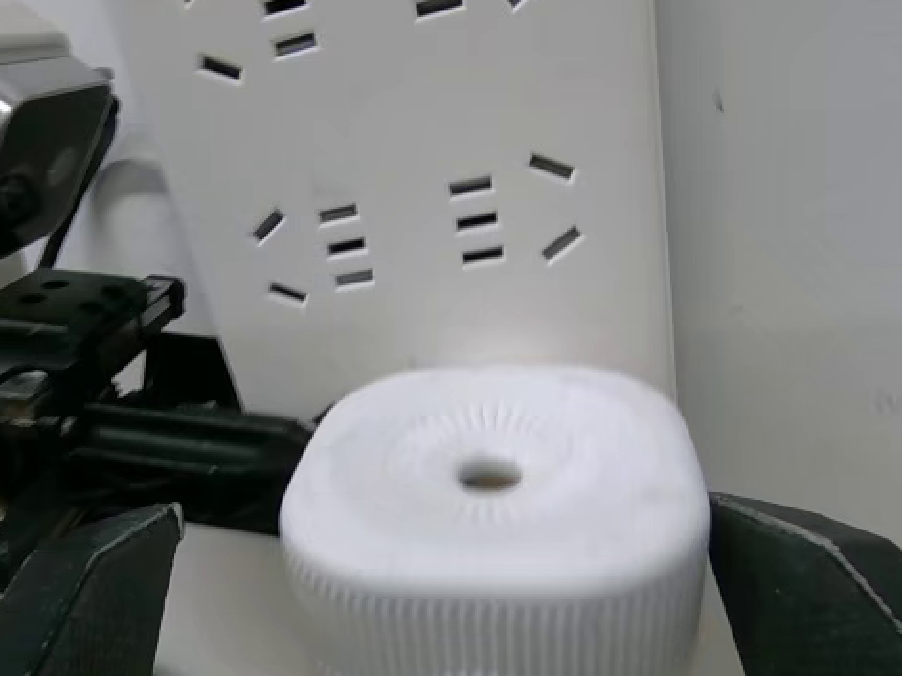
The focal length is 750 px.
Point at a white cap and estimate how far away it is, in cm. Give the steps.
Position in the image: (496, 523)
Opposite edges: (293, 585), (701, 585)
Size in the image = 701 - 293 = 408 px
Actual size ≈ 4.9 cm
Depth = focal length · actual size / size in the image = 750 · 4.9 / 408 = 9.0 cm
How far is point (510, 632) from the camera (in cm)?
8.5
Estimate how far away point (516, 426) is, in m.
0.111
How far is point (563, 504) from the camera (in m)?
0.094
